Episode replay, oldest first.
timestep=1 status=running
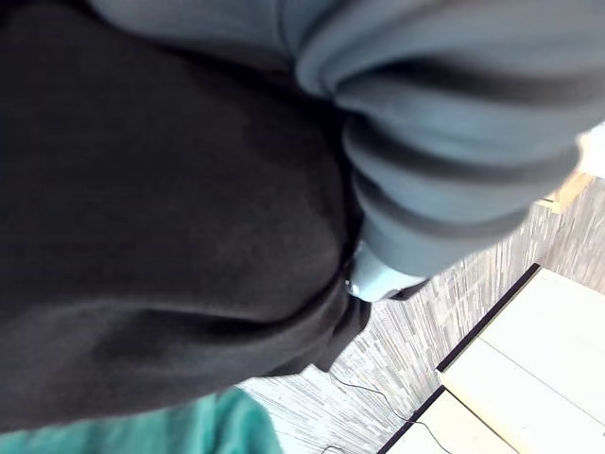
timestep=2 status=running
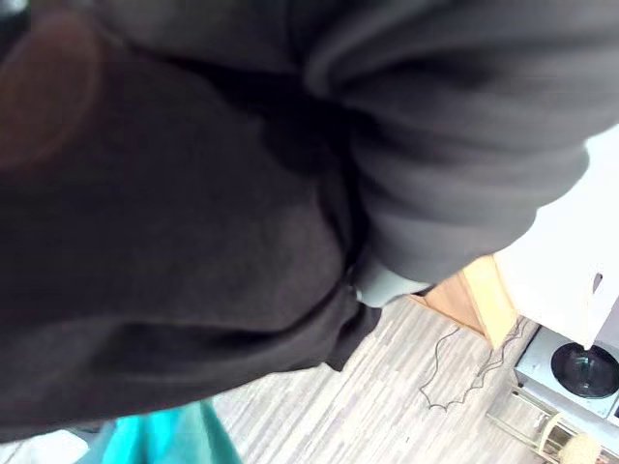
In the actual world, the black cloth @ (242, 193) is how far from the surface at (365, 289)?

52 millimetres

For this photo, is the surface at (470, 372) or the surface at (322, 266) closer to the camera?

The surface at (322, 266)

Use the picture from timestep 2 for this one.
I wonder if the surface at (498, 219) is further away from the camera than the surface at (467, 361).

No

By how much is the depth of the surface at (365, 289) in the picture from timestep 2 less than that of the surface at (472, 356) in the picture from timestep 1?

1751 millimetres

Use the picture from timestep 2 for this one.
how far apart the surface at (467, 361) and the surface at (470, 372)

108 millimetres

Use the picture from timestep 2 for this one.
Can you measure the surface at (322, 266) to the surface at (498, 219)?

43 millimetres

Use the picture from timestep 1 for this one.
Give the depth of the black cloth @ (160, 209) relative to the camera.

64 millimetres

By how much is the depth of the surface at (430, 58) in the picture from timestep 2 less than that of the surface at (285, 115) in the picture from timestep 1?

27 millimetres

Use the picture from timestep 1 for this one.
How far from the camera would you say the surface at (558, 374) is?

1616 millimetres

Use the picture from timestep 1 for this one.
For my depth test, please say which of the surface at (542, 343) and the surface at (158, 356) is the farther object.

The surface at (542, 343)

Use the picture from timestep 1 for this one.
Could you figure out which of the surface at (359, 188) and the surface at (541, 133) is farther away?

The surface at (359, 188)

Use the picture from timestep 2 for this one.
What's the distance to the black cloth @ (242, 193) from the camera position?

63 millimetres

